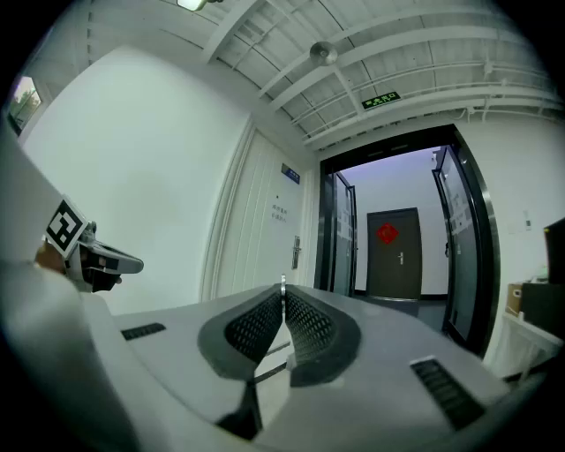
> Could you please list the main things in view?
Gripper jaws, doors, walls, ceiling beams, exit sign, another gripper device
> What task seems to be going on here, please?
Unclear; perhaps moving through a doorway with grippers
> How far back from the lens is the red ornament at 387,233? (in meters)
3.1
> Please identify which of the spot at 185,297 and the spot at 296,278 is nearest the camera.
spot at 185,297
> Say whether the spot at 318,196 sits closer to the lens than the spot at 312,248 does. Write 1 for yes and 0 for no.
0
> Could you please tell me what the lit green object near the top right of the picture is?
An exit sign
